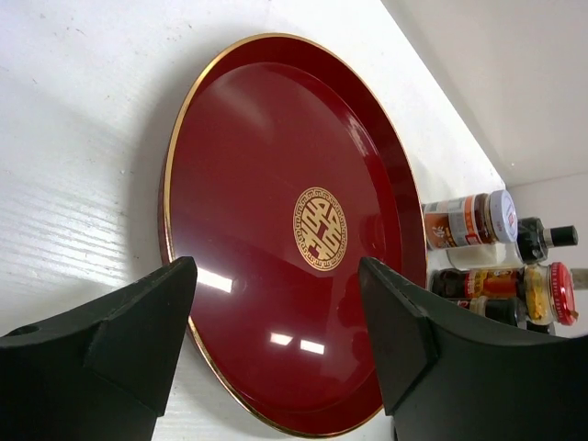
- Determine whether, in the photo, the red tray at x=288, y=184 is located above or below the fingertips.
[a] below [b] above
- [b]
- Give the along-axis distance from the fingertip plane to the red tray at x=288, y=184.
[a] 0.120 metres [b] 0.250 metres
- [a]
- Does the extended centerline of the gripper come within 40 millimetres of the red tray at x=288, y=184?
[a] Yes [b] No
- [b]
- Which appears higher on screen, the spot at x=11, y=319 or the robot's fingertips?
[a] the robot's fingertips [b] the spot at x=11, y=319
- [a]
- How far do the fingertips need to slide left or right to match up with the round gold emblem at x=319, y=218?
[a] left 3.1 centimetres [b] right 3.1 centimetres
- [b]
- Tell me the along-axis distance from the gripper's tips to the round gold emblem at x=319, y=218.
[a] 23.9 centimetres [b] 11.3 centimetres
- [b]
